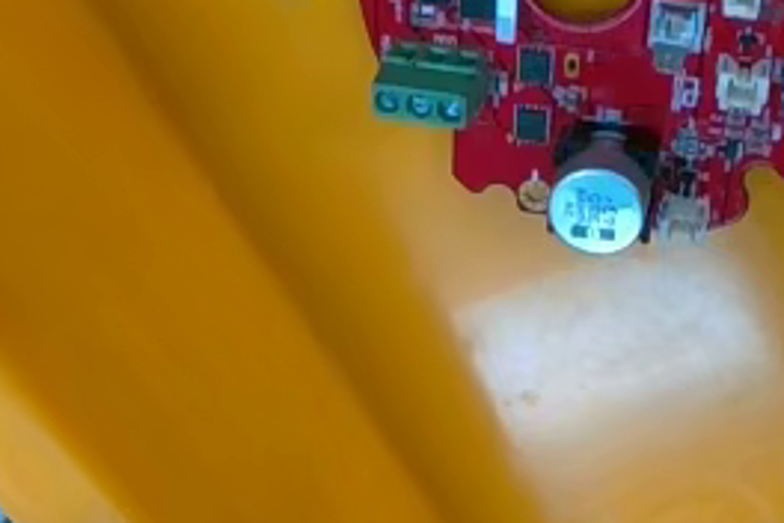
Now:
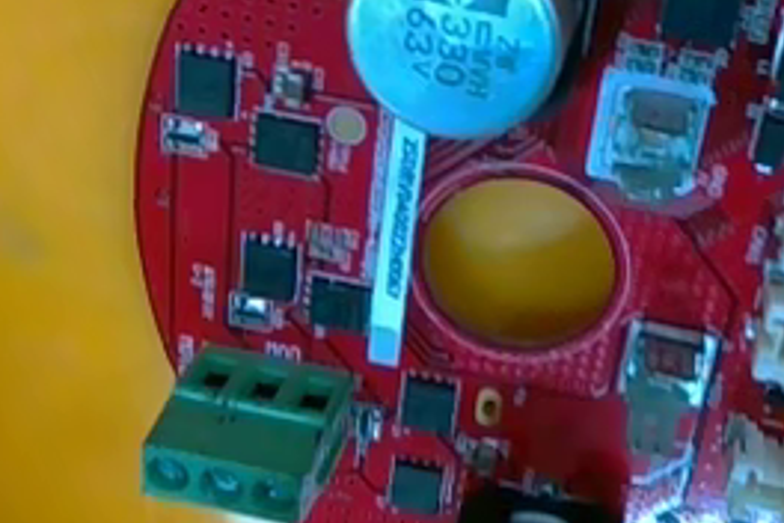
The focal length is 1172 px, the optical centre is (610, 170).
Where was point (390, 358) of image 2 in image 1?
[509, 37]
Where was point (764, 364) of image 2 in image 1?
[729, 6]
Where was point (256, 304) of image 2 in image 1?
[428, 9]
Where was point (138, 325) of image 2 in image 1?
[354, 36]
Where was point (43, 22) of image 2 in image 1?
out of view
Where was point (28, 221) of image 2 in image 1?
out of view
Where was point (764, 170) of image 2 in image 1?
out of view
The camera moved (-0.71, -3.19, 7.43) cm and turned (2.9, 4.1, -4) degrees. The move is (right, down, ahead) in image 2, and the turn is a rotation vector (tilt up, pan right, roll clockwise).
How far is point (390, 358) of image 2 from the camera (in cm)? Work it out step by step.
Match in image 1: (509, 37)
Lens distortion: small
With the camera's turn undone = (509, 37) rotated by (-2.9, -4.1, 4) degrees = (432, 86)
Disparity in y = 86 - 358 = -272 px
Pixels from centre = 86 - 170 = -84 px
Depth = (focal length × move down - pixels from centre × move ahead) / disparity = (1172 × (-3.19) - (-84) × 7.43) / (-272) = (-3738.68 - (-624.12)) / (-272) = -3114.56 / (-272) = 11.5 cm
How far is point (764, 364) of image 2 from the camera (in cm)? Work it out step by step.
Match in image 1: (729, 6)
Lens distortion: small
With the camera's turn undone = (729, 6) rotated by (-2.9, -4.1, 4) degrees = (653, 72)
Disparity in y = 72 - 364 = -292 px
Pixels from centre = 72 - 170 = -98 px
Depth = (focal length × move down - pixels from centre × move ahead) / disparity = (1172 × (-3.19) - (-98) × 7.43) / (-292) = (-3738.68 - (-728.14)) / (-292) = -3010.54 / (-292) = 10.3 cm
